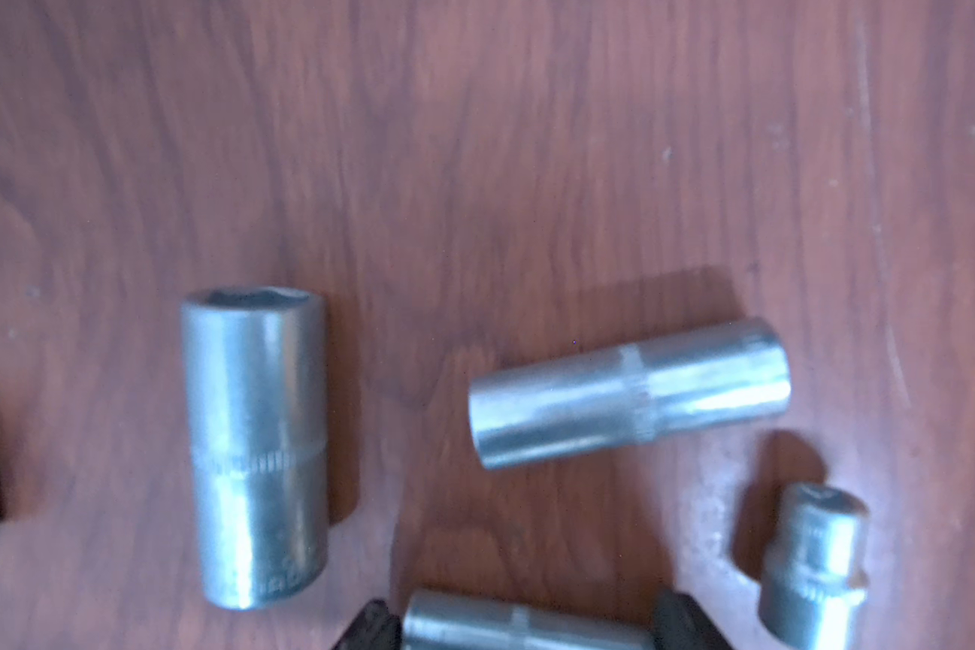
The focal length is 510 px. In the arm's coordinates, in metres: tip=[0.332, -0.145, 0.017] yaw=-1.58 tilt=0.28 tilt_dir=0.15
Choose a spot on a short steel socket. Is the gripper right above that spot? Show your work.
Short steel socket: at (816, 575)
Spot straight below the gripper: (534, 609)
Error right in the image: about 0.046 m
Error up in the image: about 0.013 m
Image right, in the arm's axes = (cos(yaw), sin(yaw)) = (cos(-1.58), sin(-1.58)) = (-0.009, -1.000)
Image up, in the arm's axes = (-sin(yaw), cos(yaw)) = (1.000, -0.009)
Move = error right * image right + error up * image up = 0.046 * (-0.009, -1.000) + 0.013 * (1.000, -0.009) = (0.013, -0.046) m
Target = tip + move = (0.332, -0.145) + (0.013, -0.046) = (0.345, -0.191) m
Distance to move = sqrt(0.013^2 + (-0.046)^2) = 0.048 m
Lined up (within 0.02 m)? 0.048 >= 0.02, so no
